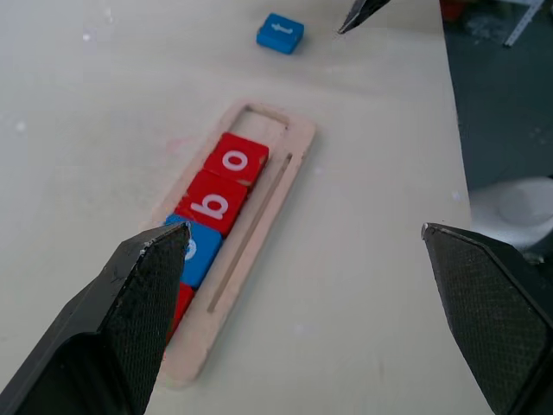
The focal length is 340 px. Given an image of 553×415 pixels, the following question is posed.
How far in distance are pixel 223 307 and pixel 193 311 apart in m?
0.014

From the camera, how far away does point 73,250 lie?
175 mm

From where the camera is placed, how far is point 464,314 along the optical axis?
0.082m

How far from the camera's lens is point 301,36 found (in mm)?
275

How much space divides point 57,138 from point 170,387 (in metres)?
0.162

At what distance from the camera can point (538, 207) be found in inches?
13.42

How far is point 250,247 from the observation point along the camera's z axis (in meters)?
0.180

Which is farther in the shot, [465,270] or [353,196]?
[353,196]

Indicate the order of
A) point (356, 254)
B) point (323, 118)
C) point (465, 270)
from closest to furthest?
point (465, 270)
point (356, 254)
point (323, 118)

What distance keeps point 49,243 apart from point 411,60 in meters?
0.285

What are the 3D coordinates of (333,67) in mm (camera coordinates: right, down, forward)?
(44, -108, 261)

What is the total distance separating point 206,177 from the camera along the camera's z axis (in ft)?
0.634

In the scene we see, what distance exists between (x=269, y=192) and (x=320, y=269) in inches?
2.10

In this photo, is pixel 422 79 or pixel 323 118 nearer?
pixel 323 118

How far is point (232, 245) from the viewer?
18.0 cm

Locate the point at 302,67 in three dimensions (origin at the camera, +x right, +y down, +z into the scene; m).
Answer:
(0.021, -0.107, 0.258)

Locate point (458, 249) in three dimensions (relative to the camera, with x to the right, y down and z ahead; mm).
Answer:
(46, 10, 85)

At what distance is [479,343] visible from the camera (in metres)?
0.075

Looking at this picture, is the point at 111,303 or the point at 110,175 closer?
the point at 111,303

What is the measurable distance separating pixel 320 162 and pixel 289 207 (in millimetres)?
39

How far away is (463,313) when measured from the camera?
8.2 cm

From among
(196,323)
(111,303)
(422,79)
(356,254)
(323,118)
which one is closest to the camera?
(111,303)

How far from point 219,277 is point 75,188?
99mm
